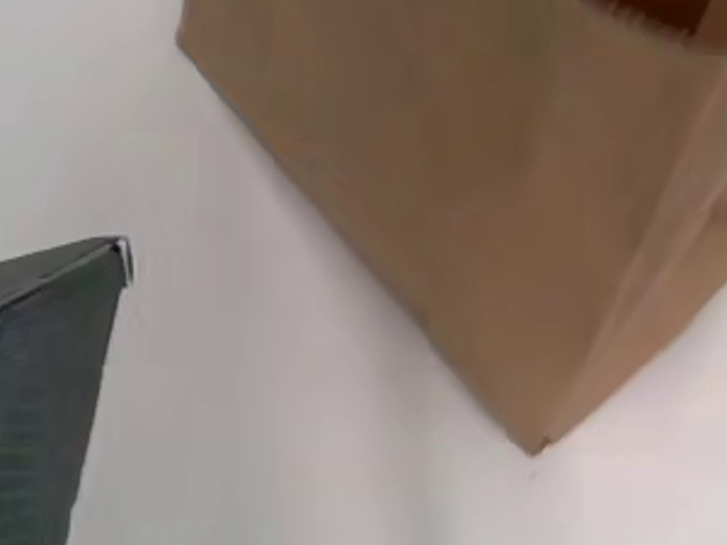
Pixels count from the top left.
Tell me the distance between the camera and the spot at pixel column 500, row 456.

25.0 cm

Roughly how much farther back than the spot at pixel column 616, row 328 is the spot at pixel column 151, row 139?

9.6 cm

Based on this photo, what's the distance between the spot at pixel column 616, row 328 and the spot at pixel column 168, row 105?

17.0 cm

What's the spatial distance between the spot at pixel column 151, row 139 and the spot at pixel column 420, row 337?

10.9 cm

